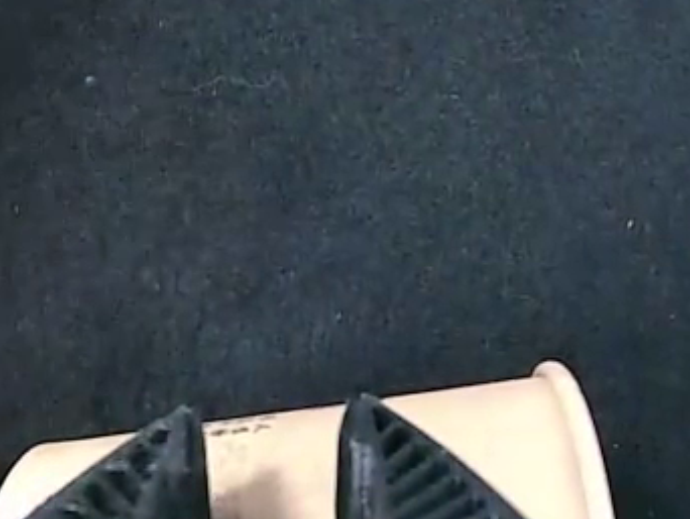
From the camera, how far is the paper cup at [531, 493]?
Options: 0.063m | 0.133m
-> 0.133m
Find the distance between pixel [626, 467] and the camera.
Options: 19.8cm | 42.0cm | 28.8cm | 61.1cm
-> 19.8cm
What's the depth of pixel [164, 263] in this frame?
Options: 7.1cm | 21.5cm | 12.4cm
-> 21.5cm
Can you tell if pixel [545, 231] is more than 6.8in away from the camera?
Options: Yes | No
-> Yes
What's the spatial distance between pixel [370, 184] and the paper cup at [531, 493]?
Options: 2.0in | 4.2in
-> 4.2in
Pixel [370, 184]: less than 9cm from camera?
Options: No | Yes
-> No
